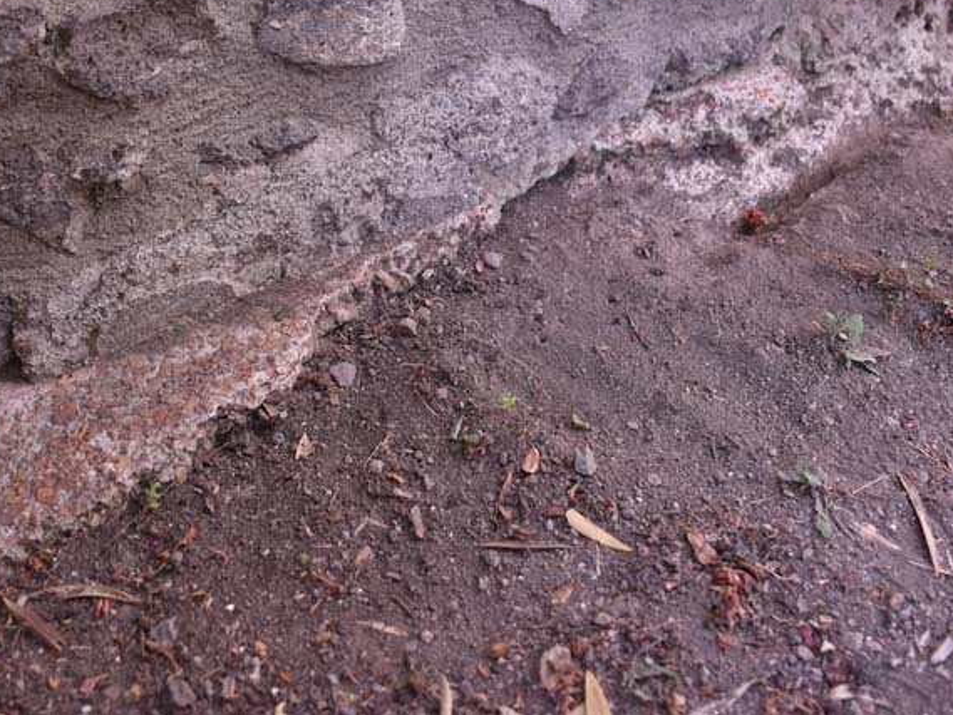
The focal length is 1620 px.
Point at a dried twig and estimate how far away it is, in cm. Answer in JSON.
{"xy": [89, 591], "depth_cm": 110.3}
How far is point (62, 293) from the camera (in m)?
1.149
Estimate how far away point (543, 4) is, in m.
1.316
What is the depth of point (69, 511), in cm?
112.8
